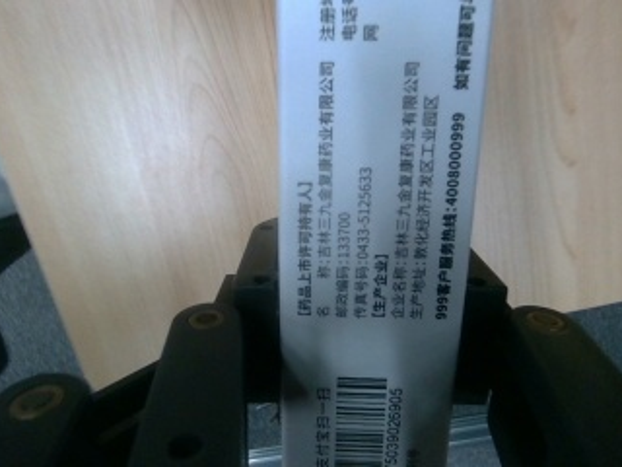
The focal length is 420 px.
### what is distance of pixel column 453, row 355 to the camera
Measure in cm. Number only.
7.5

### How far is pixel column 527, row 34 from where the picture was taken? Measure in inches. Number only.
9.7

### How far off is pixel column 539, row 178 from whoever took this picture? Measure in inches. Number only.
10.8

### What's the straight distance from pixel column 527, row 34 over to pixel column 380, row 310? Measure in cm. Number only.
24.7

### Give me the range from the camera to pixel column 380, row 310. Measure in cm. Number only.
7.3

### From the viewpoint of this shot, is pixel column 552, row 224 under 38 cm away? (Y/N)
Y

